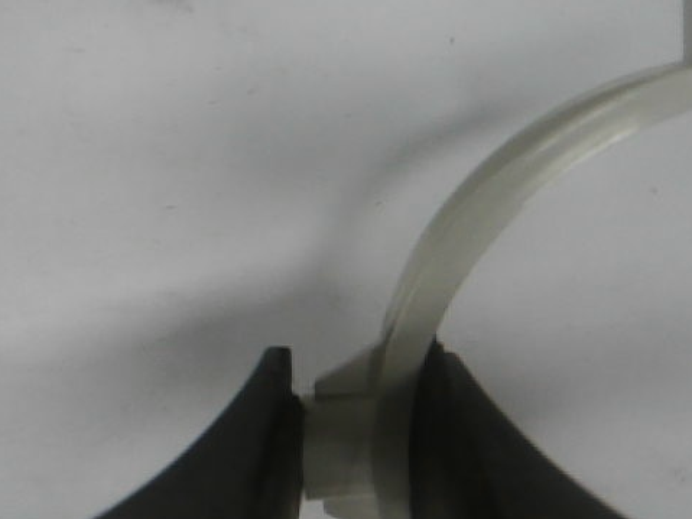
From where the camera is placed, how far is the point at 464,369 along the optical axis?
0.114m

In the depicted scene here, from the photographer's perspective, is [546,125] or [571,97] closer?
[546,125]

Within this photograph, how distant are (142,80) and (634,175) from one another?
145 millimetres

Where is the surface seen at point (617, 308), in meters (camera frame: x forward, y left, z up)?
(0.212, -0.082, -0.015)

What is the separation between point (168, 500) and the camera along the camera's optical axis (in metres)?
0.076

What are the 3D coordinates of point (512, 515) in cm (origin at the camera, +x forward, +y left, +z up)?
(7.4, -1.7, -2.6)

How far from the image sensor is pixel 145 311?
0.200m

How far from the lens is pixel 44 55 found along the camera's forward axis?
19.2 centimetres

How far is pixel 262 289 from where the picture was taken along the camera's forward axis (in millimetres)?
203

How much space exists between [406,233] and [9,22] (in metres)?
0.122

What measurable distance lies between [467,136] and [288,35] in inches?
2.31

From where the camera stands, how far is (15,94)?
0.192m

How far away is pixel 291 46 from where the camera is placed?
7.81 inches

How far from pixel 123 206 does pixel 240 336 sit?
0.049 m

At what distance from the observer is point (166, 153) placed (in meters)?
0.197

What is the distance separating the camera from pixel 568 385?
0.210 metres

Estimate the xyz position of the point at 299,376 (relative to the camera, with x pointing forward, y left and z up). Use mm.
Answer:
(206, 13, -34)

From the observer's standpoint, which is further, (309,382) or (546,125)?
(309,382)

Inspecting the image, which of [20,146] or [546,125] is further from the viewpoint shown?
[20,146]

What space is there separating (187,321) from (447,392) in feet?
0.367

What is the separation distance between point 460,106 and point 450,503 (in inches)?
5.26
